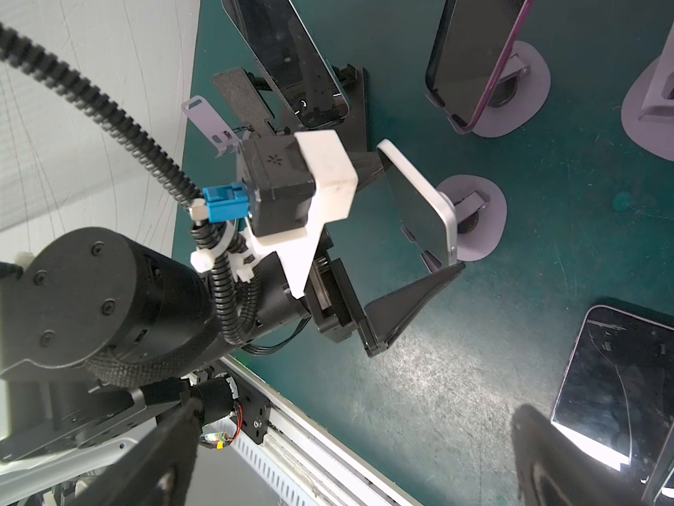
- sideways move to the purple-rimmed phone at (624, 386): right: 0.215 m
- the purple-rimmed phone at (624, 386) depth along approach from the fingertips: 0.114 m
